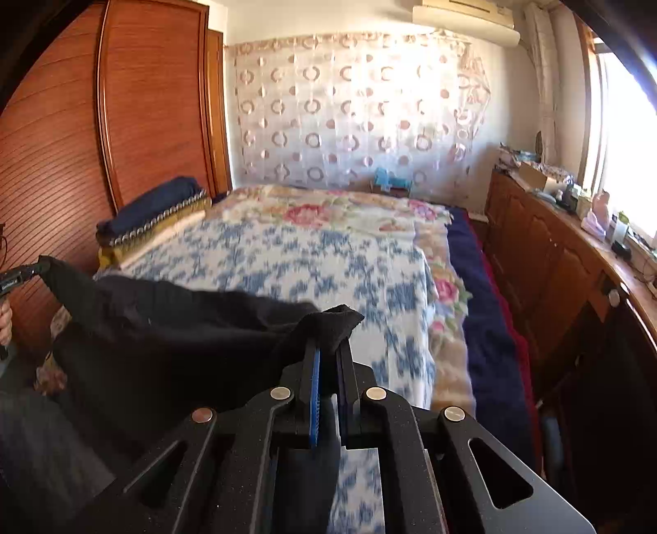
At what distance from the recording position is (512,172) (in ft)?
4.362

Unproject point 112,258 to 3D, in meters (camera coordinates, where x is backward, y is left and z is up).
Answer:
(-0.371, 0.426, 0.040)

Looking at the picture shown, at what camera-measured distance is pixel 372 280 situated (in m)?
0.368

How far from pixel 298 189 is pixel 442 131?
121.3 cm

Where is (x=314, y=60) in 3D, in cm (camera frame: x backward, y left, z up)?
(-147.7, 11.3, 173.0)

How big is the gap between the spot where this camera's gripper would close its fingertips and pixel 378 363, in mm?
143

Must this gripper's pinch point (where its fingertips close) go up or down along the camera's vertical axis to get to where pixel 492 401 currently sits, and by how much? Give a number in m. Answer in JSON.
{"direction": "down", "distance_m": 0.226}

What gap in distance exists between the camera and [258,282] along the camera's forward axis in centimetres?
36.7

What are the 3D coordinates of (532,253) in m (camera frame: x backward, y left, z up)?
(-1.078, -1.122, 0.140)

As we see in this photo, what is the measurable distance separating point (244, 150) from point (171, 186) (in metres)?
1.898

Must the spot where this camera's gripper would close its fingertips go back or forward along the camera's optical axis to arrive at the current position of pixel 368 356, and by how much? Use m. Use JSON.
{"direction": "forward", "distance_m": 0.132}

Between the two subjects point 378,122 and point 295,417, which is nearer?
point 295,417

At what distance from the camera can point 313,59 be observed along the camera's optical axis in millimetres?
1471

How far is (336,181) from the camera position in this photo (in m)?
2.065

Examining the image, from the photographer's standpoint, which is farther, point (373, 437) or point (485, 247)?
point (485, 247)

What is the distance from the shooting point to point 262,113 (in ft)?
5.978

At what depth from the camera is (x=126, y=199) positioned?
0.781 metres

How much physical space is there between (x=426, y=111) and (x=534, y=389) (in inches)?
75.62

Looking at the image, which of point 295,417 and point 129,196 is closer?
point 295,417

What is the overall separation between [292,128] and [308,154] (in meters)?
0.270

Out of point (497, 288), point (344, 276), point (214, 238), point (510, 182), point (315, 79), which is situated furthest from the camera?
point (315, 79)

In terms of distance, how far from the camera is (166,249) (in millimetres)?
457

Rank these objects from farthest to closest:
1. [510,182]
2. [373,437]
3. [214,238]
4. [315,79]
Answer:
1. [315,79]
2. [510,182]
3. [214,238]
4. [373,437]

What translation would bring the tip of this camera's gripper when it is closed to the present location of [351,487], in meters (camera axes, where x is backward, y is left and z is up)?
(-0.021, -0.017, -0.126)

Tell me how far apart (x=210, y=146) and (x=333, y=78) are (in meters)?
1.129

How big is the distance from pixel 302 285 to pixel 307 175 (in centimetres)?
195.7

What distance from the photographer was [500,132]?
144.0 cm
